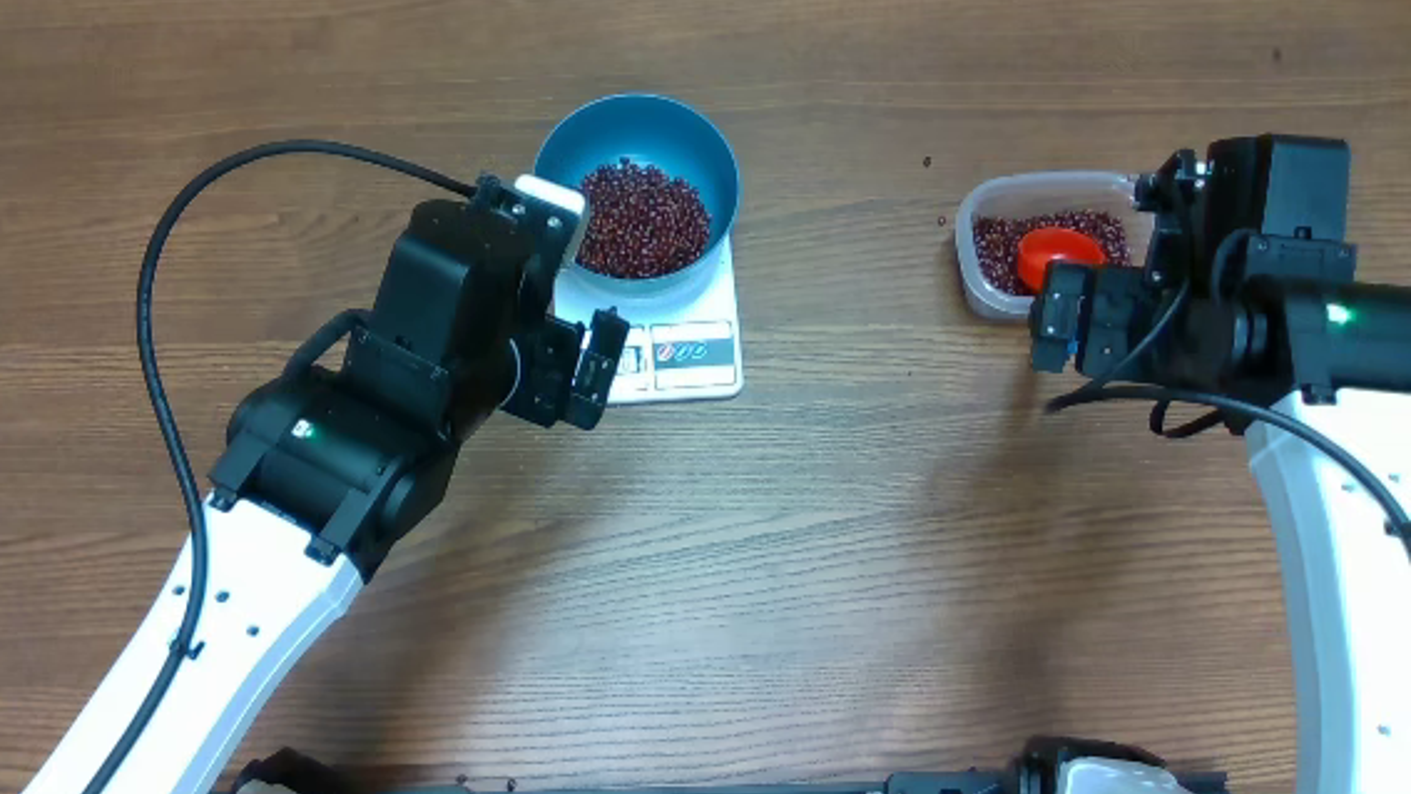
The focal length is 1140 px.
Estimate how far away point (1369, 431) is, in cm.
45.3
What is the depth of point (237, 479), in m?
0.46
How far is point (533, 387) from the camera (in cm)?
63.1
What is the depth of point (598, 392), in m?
0.64
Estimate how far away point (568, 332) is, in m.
0.61
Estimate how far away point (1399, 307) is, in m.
0.48
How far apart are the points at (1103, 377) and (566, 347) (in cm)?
31.4
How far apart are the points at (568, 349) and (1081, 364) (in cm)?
29.9
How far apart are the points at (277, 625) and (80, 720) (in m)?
0.08
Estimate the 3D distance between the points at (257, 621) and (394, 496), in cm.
7.2
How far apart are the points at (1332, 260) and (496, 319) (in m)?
0.39
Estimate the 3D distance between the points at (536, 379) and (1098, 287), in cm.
32.9
